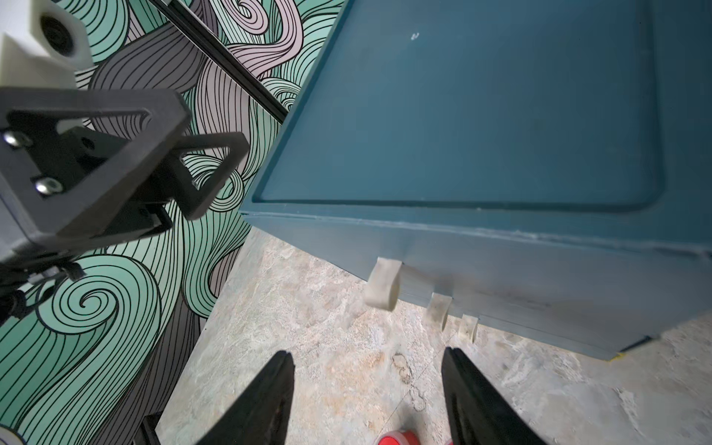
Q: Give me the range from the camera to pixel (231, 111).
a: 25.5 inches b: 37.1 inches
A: a
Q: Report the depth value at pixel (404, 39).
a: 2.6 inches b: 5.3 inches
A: b
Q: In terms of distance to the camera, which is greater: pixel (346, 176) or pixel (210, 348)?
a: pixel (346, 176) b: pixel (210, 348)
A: b
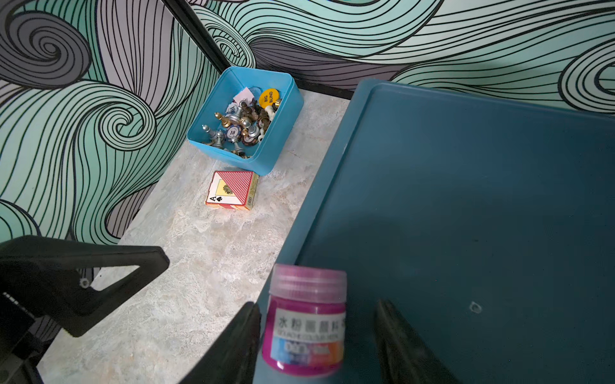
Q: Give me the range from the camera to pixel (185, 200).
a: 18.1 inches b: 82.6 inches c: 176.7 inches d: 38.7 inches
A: a
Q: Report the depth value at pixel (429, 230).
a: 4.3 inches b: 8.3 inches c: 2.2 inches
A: a
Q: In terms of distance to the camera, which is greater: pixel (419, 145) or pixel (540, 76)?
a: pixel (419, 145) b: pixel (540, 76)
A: b
